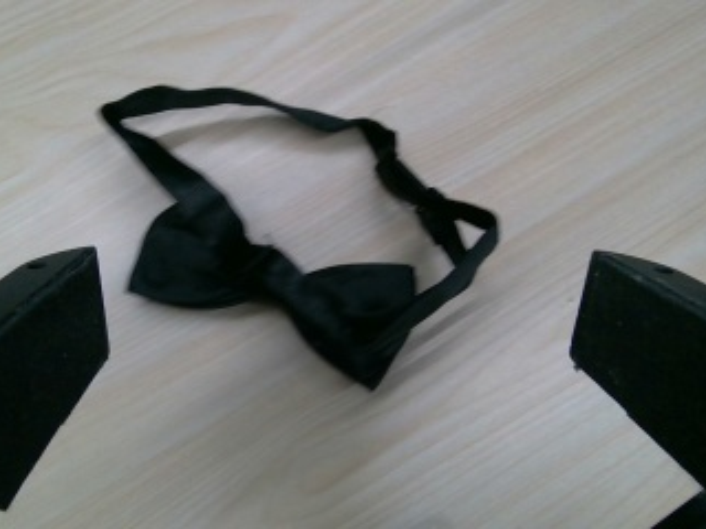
Operator: What distance is the spot at pixel [506, 508] from the camera at? Give it in centimeters.
Robot: 16.7 centimeters
Operator: Is the distance from the camera to the spot at pixel [298, 188] smaller than the distance from the camera to the spot at pixel [647, 320]? Return a boolean.
Robot: false
Operator: The spot at pixel [426, 254] — depth? Give it in centimeters.
Robot: 18.6 centimeters
Operator: What's the distance from my viewpoint to the spot at pixel [501, 265]? Give it in centimeters.
Robot: 18.8 centimeters
